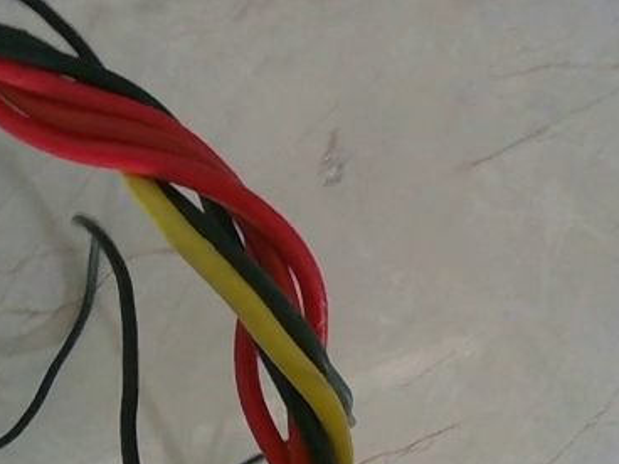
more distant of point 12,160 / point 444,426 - point 444,426
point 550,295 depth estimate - 16.6 centimetres
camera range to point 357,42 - 14.2 centimetres
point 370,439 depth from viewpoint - 15.2 centimetres
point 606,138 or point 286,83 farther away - point 606,138
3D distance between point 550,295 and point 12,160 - 12.7 centimetres
